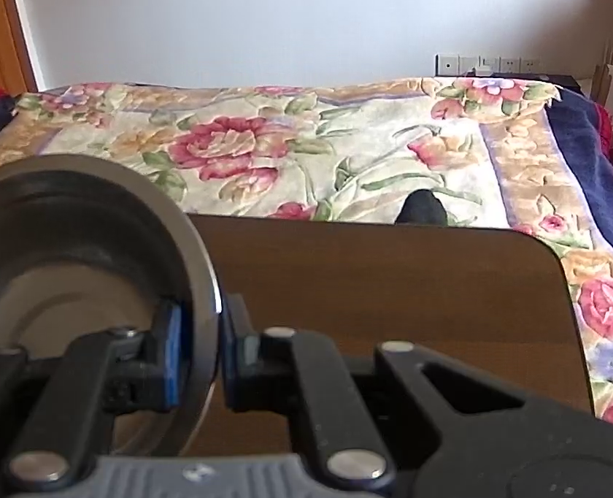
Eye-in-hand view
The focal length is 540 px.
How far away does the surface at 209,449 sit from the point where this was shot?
Around 10.5 inches

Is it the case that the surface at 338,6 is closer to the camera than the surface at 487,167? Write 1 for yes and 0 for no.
0

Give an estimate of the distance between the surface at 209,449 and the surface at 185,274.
Around 6.0 inches

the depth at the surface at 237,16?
Around 76.9 inches

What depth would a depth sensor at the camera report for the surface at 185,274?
Around 5.8 inches

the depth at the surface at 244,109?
Around 50.1 inches

